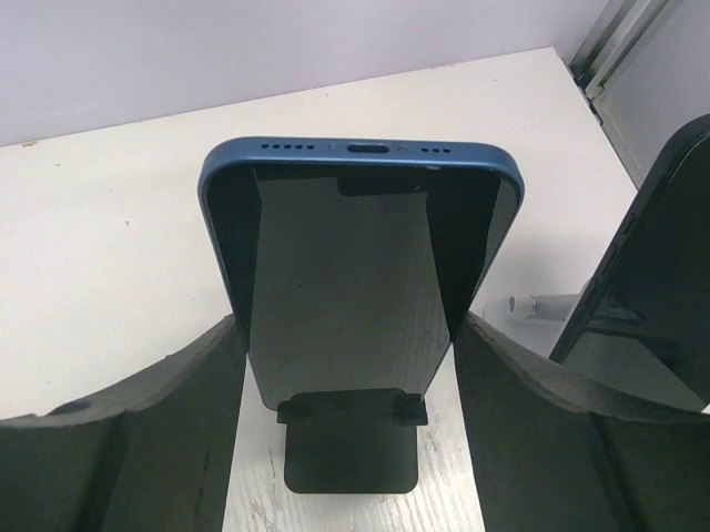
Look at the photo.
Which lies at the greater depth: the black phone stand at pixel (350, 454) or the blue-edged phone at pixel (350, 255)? That's the black phone stand.
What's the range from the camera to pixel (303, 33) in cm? Close to 28.0 cm.
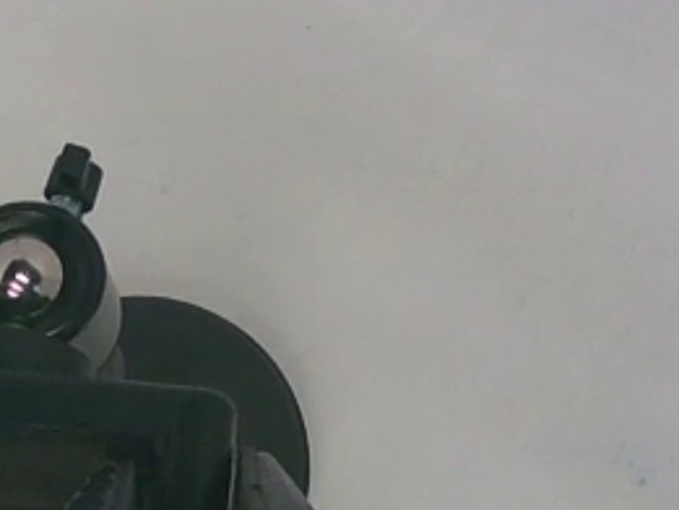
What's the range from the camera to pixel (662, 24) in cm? Close to 40.0 cm.
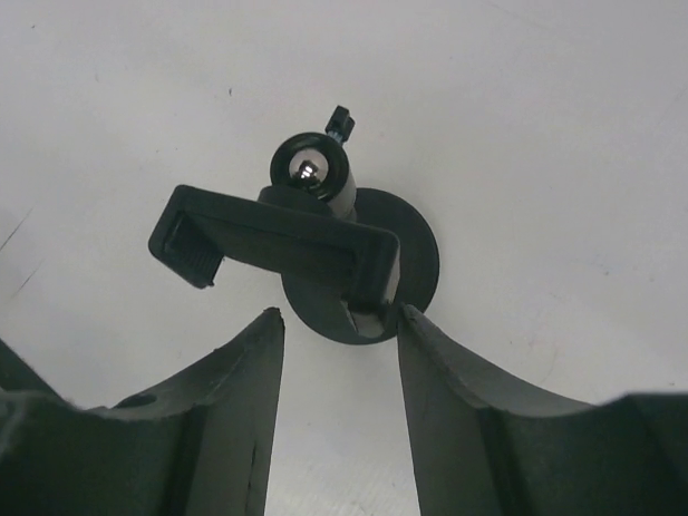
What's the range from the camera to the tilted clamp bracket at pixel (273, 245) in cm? Close to 13.2 cm.
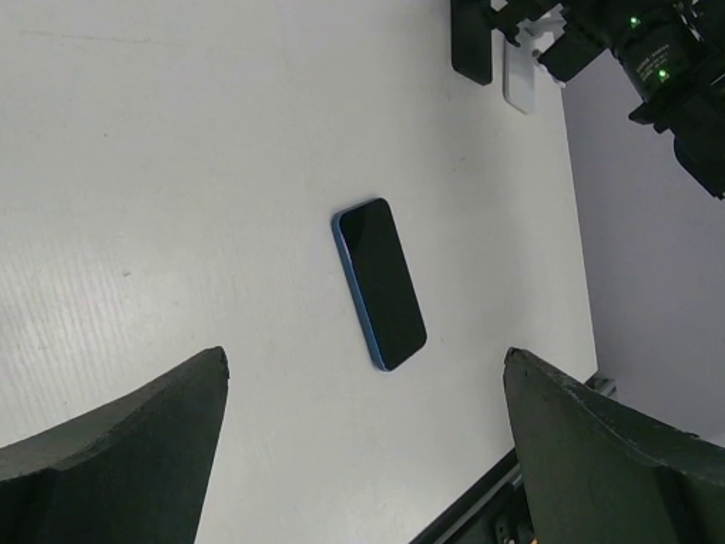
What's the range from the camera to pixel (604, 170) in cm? Close to 83.8 cm.
